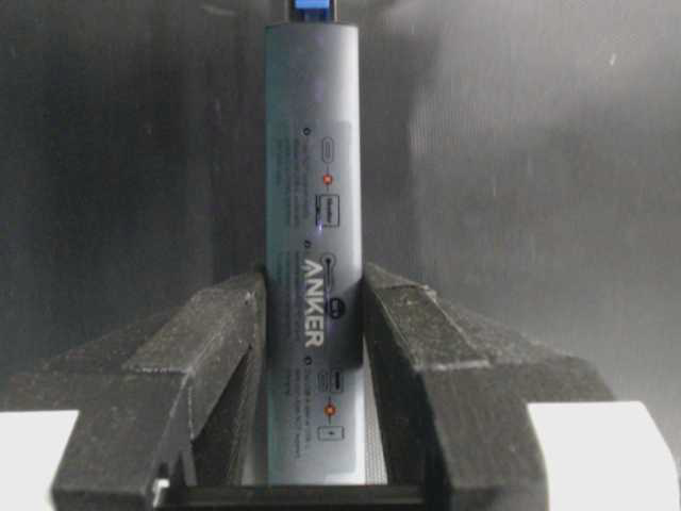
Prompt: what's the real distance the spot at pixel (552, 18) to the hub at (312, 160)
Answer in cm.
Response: 7.0

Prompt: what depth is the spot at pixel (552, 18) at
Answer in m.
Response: 0.164

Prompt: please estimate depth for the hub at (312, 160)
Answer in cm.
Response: 14.9

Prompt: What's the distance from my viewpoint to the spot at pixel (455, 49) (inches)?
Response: 6.4

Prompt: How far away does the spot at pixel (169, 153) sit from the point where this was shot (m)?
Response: 0.160

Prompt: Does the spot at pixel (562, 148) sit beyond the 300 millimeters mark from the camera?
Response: No.

